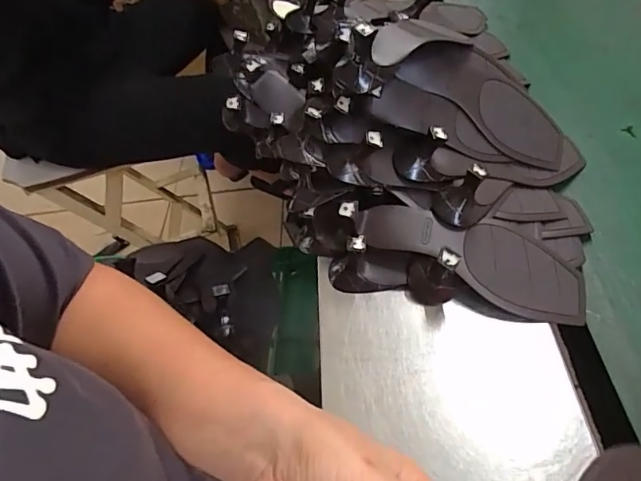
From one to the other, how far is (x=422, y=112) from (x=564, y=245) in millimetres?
190

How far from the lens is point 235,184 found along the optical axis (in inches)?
70.11

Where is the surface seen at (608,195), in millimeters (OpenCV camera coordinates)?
(316, -49, 486)

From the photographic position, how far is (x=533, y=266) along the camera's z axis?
420 mm

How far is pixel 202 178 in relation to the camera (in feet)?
4.733

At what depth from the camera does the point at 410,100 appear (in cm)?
45.6

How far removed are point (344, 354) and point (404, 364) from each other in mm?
51

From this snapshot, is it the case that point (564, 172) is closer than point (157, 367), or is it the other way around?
point (157, 367)

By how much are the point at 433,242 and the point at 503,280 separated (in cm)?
6.9

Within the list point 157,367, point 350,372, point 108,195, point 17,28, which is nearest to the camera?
point 157,367

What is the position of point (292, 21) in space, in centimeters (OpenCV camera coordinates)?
(-3.3, -26.8, 57.1)

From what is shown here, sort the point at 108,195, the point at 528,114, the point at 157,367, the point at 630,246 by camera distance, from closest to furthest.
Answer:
the point at 157,367, the point at 630,246, the point at 528,114, the point at 108,195

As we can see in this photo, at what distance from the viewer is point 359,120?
45.7 centimetres

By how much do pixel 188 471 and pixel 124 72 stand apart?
0.762 metres

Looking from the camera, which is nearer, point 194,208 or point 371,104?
point 371,104

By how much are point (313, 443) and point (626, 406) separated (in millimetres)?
268

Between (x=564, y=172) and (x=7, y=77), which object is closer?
(x=564, y=172)

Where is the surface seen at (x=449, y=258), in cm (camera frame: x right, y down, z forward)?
(10.8, 1.4, 38.8)

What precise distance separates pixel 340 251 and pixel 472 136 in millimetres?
180

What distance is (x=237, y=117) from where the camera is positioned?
560 mm

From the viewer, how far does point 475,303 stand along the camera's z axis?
0.415m

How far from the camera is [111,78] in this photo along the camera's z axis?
0.888 meters

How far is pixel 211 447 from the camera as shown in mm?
286
